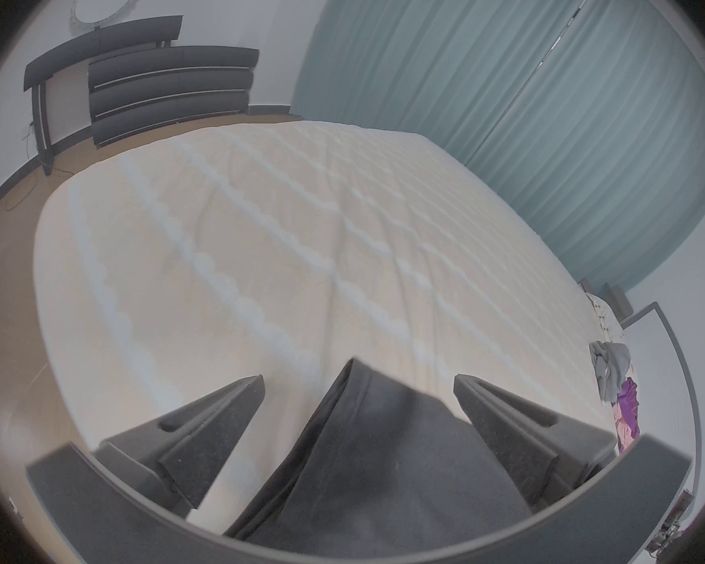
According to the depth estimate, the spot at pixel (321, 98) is 145.6 cm from the camera.
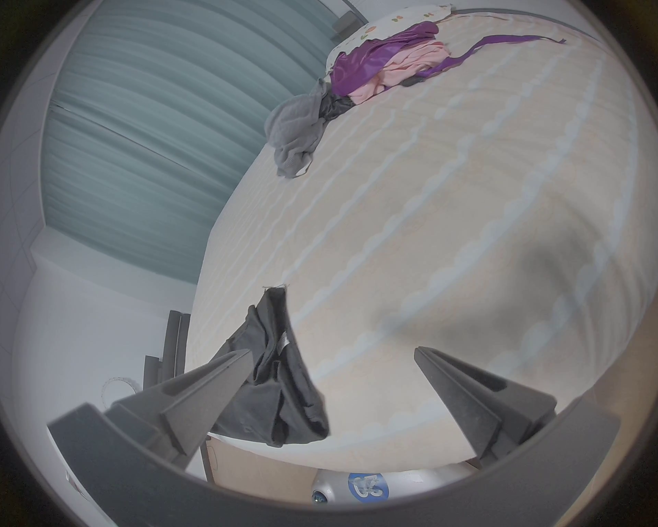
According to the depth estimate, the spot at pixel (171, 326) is 174.7 cm from the camera.
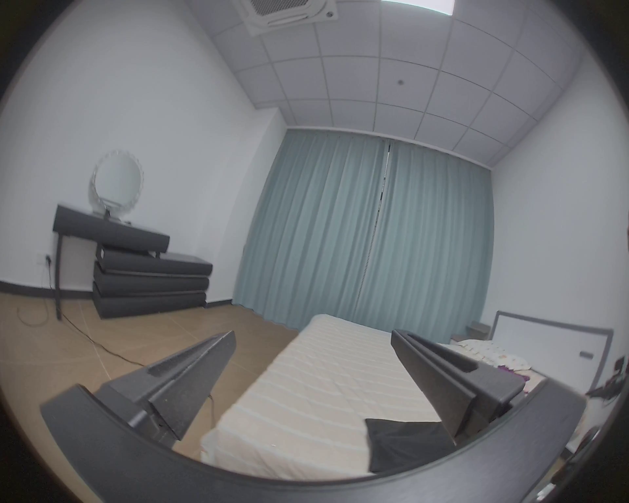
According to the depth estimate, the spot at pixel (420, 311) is 172.3 cm from the camera.
